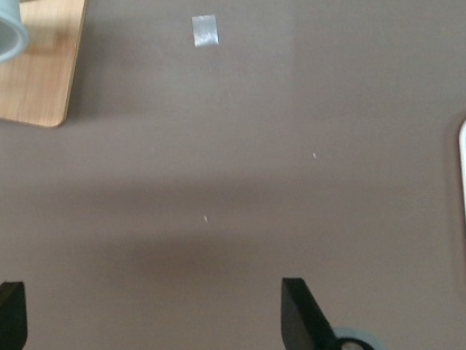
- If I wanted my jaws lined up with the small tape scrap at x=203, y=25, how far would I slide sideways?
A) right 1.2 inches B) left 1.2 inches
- A
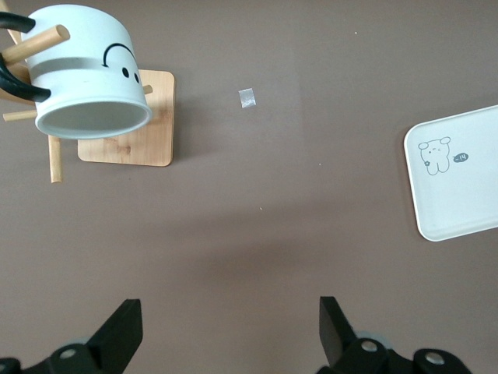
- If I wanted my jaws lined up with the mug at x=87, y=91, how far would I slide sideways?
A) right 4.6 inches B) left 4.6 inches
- B
